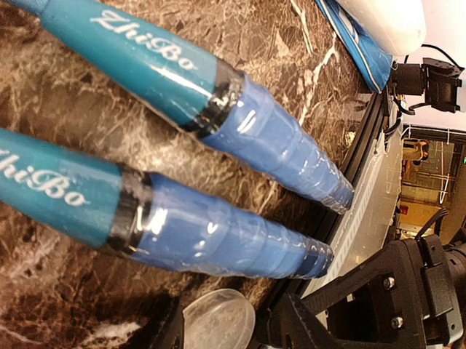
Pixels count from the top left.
**Question:** If a spotlight crossed the photo starting at the right edge, would it light the blue cover seen at (373, 62) after or before lighting the centre?
**Answer:** before

**Question:** If a depth cutoff kept only the closer of the tube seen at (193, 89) and the lid, would the tube be kept?
**Answer:** yes

